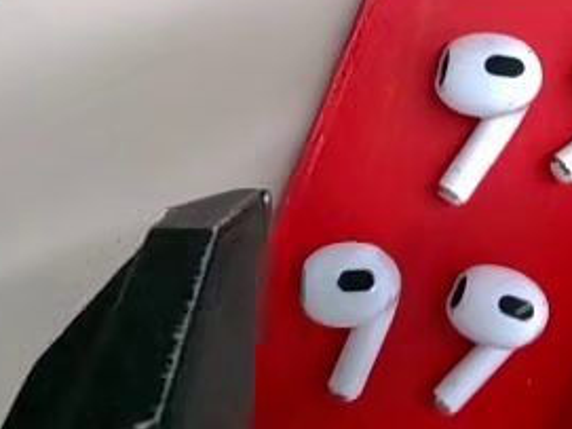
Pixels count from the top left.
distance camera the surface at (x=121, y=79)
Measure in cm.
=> I'd say 14.8 cm.
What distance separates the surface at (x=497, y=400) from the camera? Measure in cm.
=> Roughly 16.8 cm.
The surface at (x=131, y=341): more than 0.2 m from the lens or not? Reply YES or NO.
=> NO.
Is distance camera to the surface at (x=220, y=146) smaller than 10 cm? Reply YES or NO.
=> NO.
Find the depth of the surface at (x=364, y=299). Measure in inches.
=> 5.8 in, roughly.
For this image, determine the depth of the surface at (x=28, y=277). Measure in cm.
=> Approximately 15.5 cm.
